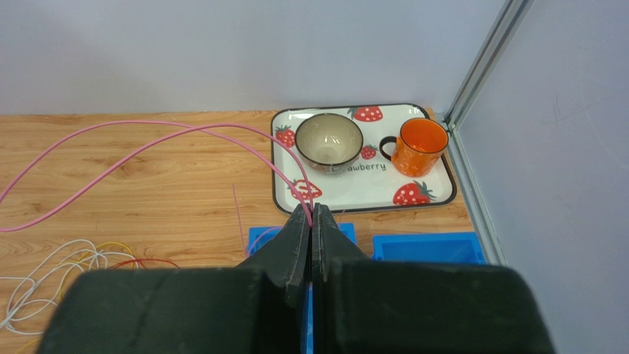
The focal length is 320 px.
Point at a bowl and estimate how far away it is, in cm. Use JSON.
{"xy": [328, 140], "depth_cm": 64.5}
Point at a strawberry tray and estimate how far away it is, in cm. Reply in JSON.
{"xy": [369, 184], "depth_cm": 62.6}
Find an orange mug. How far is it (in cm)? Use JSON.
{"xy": [419, 146], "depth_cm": 61.7}
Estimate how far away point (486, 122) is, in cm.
64.9
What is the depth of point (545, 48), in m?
0.489
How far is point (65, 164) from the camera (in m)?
0.643
